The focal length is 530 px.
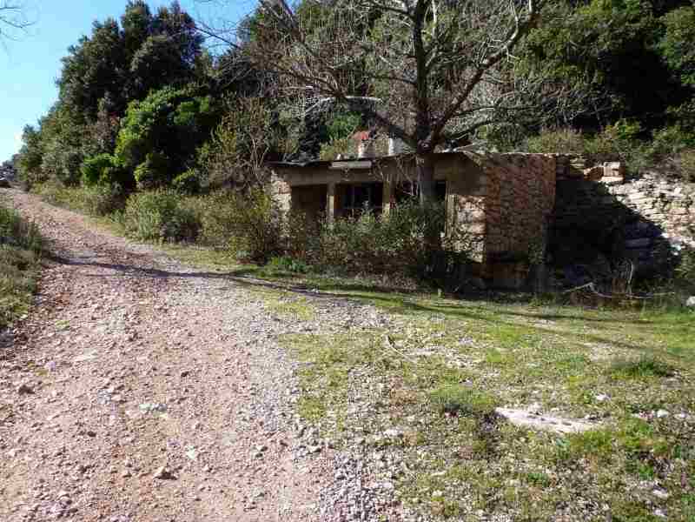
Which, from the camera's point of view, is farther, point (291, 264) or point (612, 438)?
point (291, 264)

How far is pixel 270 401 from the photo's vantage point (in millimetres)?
3908

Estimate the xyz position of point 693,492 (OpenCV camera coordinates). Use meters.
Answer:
(1.85, 1.24, 2.82)

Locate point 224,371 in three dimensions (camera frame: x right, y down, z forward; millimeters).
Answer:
(-1053, 949, 4520)

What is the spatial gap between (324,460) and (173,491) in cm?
85

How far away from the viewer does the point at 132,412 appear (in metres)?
3.64

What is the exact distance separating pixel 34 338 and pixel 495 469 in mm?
4460

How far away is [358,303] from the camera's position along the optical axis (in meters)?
7.62

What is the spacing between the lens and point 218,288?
8.20 m

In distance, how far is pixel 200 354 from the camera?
4.96 metres

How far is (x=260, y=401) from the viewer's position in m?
3.90

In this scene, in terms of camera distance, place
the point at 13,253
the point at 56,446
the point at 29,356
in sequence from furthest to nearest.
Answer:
1. the point at 13,253
2. the point at 29,356
3. the point at 56,446

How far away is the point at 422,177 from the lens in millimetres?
10125

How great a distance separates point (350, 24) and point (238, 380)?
8.21m

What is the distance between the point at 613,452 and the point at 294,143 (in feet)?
47.9

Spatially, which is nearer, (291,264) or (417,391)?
(417,391)

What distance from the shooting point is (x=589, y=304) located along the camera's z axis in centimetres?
931

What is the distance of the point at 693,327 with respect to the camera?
7098 mm

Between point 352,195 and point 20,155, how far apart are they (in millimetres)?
25428

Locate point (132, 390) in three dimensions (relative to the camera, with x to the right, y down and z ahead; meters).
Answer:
(-1.64, 0.98, 4.03)

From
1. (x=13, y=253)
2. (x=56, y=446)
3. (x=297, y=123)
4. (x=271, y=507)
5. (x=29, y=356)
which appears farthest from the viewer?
(x=297, y=123)

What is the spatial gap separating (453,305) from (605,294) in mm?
3556

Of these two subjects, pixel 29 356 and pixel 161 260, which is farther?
pixel 161 260
